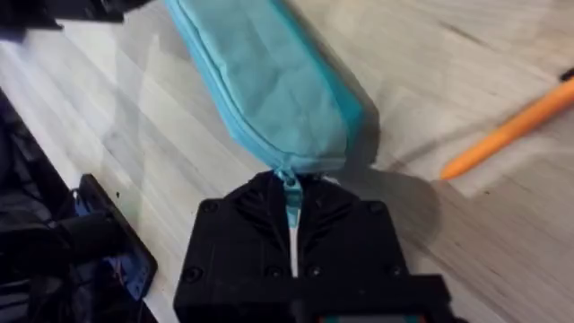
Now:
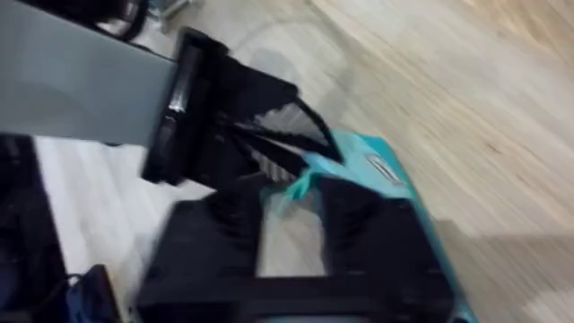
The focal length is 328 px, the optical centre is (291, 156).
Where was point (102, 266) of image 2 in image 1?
[90, 175]
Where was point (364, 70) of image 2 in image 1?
out of view
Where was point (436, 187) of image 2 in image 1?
out of view
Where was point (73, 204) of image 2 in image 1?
[57, 142]
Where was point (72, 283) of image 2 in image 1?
[75, 197]
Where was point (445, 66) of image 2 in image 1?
out of view
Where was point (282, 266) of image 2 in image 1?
[198, 94]
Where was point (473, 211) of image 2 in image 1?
out of view
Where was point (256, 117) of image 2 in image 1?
out of view
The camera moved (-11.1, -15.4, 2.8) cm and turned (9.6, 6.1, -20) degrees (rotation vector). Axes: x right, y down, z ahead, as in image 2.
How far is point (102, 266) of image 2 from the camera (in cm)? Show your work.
Match in image 1: (90, 175)
Lens distortion: small
Corrected for the turn = (90, 175) rotated by (-9.6, -6.1, 20) degrees = (34, 151)
Disparity in y = 151 - 266 = -115 px
Pixels from centre = 151 - 156 = -5 px
Depth = (focal length · move down - pixels from centre · move ahead) / disparity = (328 · (-15.4) - (-5) · 2.8) / (-115) = (-5051.2 - (-14)) / (-115) = -5037.2 / (-115) = 43.8 cm
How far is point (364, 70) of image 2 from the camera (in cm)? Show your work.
Match in image 1: out of view, so can't triangulate
Depth by eye ≈ 33.7 cm
